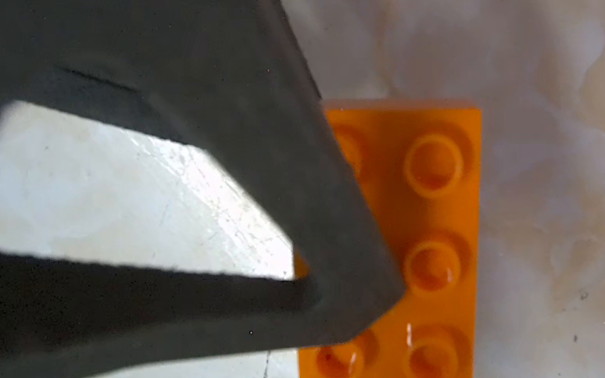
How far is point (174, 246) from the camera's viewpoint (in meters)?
0.154

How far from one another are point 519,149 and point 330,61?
0.053 metres

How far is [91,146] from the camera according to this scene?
0.152m

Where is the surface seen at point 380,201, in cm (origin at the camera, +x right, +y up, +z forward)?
(1.2, -0.2, 8.0)

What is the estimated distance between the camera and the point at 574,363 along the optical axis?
13.9 cm

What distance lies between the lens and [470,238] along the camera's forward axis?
8.0 centimetres

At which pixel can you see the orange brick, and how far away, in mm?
[437,244], 78 mm

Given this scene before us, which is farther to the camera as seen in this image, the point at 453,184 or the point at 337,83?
the point at 337,83

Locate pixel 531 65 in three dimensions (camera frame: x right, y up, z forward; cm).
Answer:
(5.8, 2.9, 12.5)

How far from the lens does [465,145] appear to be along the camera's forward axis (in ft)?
0.256

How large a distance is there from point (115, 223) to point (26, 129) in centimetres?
3.2

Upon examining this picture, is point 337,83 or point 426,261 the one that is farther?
point 337,83

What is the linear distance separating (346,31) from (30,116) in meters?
0.086

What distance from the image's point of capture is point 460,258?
0.080 meters

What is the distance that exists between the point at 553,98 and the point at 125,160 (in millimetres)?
113

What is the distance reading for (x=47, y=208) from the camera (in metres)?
0.158

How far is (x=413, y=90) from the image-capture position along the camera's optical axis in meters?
0.132
